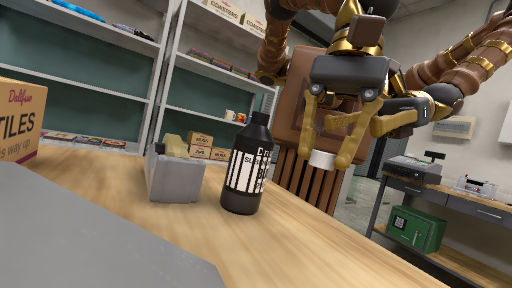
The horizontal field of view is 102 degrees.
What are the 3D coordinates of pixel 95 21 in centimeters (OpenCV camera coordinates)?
(-99.0, -75.6, 128.3)

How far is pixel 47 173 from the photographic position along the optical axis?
0.25 metres

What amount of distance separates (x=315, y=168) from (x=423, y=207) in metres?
2.52

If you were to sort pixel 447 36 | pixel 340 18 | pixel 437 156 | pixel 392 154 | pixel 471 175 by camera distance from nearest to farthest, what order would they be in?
pixel 340 18 → pixel 437 156 → pixel 471 175 → pixel 447 36 → pixel 392 154

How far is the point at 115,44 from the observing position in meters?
1.70

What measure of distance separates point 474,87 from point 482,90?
8.893 feet

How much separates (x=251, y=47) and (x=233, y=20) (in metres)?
0.37

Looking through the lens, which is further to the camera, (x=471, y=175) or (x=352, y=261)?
(x=471, y=175)

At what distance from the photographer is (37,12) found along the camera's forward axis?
4.423ft

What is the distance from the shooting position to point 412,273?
226mm

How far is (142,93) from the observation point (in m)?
1.88

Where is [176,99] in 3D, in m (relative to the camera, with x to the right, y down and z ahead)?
(-0.776, -0.434, 2.029)

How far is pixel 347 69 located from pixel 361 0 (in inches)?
3.36

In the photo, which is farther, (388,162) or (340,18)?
(388,162)

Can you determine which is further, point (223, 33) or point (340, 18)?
point (223, 33)

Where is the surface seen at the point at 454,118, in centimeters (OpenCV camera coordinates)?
(216.6, -27.8, 226.9)

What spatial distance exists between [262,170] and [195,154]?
1670mm

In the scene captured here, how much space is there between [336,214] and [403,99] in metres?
3.05

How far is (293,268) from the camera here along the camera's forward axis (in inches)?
7.25

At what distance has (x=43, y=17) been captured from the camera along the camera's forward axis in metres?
1.43

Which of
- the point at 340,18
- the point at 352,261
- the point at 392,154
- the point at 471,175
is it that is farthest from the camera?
the point at 392,154

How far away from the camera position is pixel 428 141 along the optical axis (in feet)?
8.17

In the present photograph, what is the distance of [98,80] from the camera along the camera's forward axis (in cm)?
170.4
